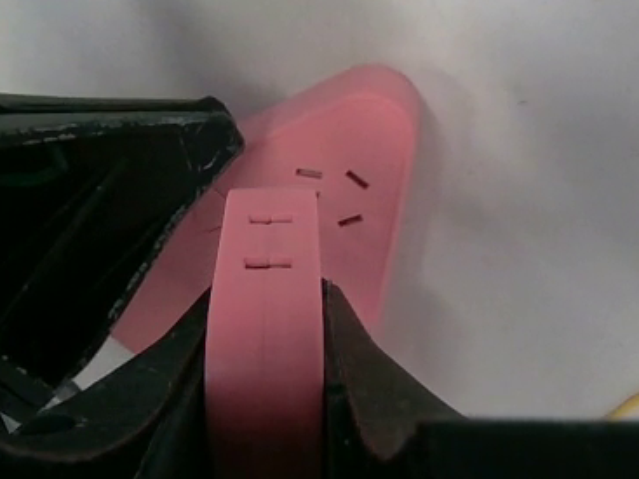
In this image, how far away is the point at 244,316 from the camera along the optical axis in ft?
0.322

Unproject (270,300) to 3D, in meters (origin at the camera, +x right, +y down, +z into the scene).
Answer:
(-0.007, 0.009, 0.101)

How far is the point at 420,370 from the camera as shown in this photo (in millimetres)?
263

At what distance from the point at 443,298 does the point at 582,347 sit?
5.0 centimetres

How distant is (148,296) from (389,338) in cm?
9.1

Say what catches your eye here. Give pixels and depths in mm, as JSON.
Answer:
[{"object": "pink plug", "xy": [270, 458], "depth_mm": 42}, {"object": "pink socket block", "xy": [371, 166], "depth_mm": 201}]

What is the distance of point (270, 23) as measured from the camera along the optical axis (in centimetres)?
21.9

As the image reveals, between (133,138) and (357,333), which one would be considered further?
(133,138)

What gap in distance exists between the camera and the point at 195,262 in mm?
219

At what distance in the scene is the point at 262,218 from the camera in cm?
11.8

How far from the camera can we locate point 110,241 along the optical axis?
15.9 centimetres

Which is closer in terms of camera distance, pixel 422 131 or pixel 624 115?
pixel 624 115

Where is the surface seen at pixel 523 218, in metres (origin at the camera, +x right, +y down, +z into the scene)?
(0.066, -0.007, 0.223)

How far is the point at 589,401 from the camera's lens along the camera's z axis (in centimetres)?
24.7

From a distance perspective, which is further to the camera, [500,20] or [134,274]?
[500,20]

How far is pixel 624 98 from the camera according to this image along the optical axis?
19.8cm

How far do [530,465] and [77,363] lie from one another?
141mm

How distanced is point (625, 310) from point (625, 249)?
22 mm
